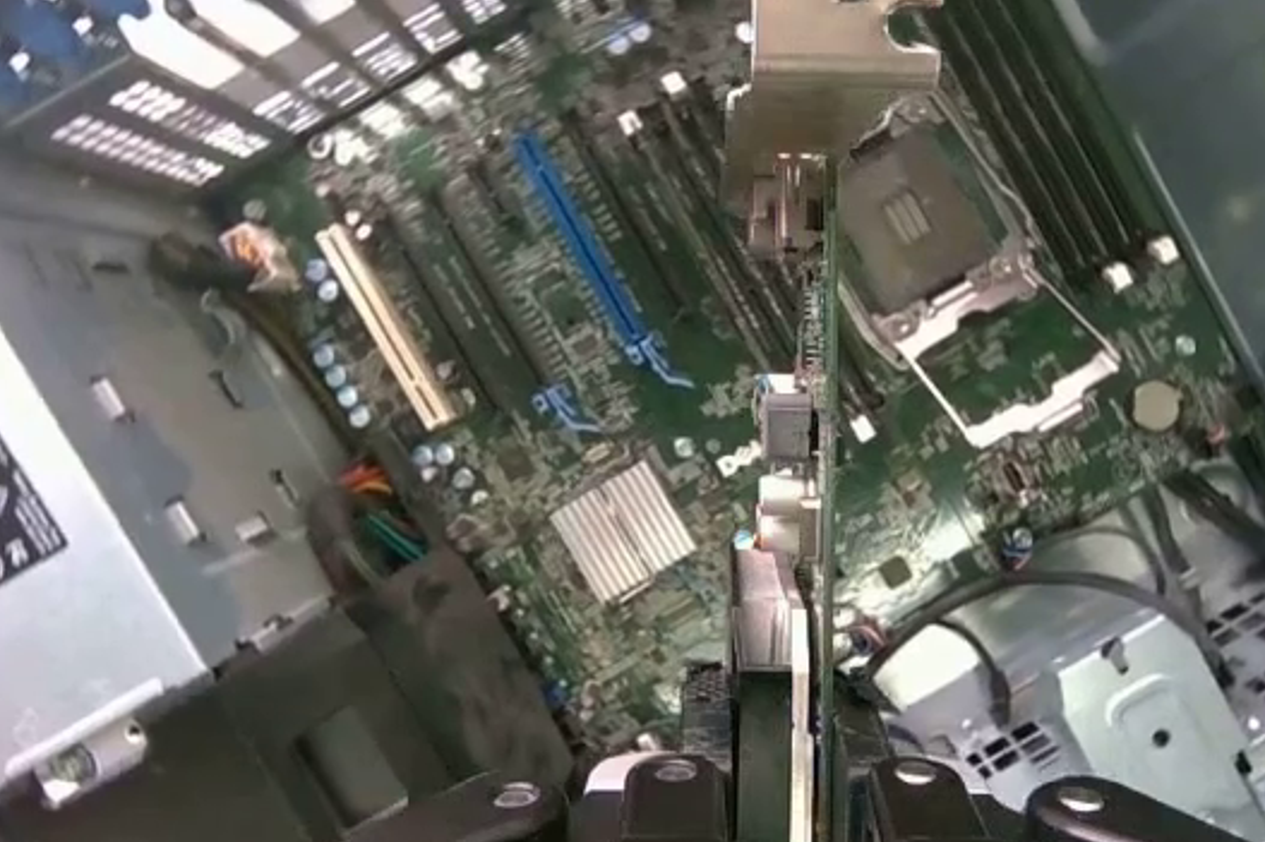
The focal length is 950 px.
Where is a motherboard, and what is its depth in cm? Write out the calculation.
Pixel: (538, 313)
Endpoints: (366, 446), (1097, 90)
Span in the image = √((1097 − 366)² + (446 − 90)²) = 813 px
Real span ≈ 31.7 cm
Distance from the camera = focal length × real span ÷ span in the image = 950 × 31.7 ÷ 813 = 37.0 cm
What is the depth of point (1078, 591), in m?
0.388
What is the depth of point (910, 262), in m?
0.371
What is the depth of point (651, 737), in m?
0.378
